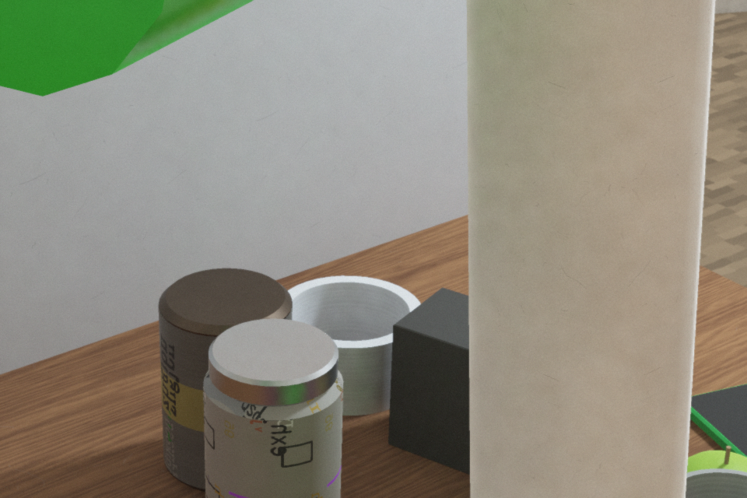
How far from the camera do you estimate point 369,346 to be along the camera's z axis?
0.97m

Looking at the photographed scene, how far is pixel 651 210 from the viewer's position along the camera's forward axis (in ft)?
1.73

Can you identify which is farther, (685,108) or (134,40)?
(685,108)

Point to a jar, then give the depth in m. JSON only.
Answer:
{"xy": [273, 412], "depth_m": 0.792}

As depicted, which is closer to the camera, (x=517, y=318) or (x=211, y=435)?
(x=517, y=318)

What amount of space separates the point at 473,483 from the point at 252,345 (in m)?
0.23

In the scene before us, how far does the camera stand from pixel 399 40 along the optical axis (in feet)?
3.71

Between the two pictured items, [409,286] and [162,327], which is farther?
[409,286]

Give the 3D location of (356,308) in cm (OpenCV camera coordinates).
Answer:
(-1.1, 3.9, 104.7)

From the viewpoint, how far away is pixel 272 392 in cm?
78.7

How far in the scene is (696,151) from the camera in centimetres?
53.4

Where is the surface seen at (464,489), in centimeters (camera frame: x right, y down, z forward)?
(5.2, 13.8, 92.0)

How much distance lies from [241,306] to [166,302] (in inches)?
1.64

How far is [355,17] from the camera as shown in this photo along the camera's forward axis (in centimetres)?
109.6

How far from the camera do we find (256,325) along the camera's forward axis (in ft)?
2.74

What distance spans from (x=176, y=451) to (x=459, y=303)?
0.19 m

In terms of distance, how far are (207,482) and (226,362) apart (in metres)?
0.08

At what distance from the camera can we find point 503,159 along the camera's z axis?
1.744 ft
